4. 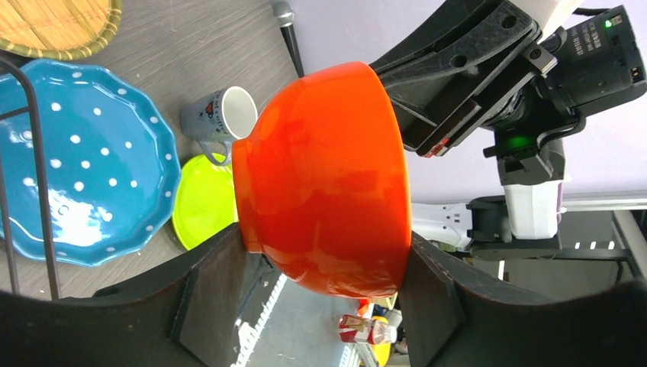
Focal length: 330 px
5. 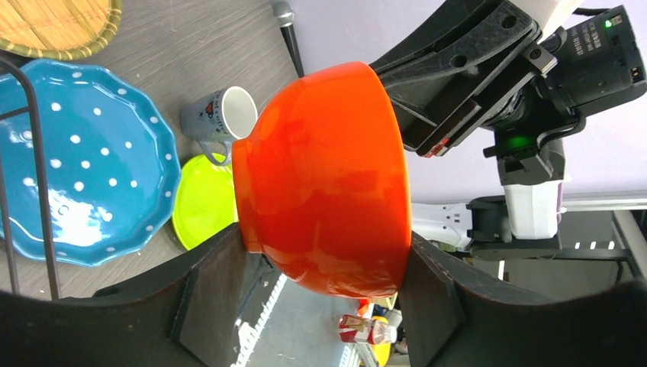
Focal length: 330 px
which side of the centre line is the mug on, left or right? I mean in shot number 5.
Left

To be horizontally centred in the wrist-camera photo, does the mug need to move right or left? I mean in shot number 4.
Right

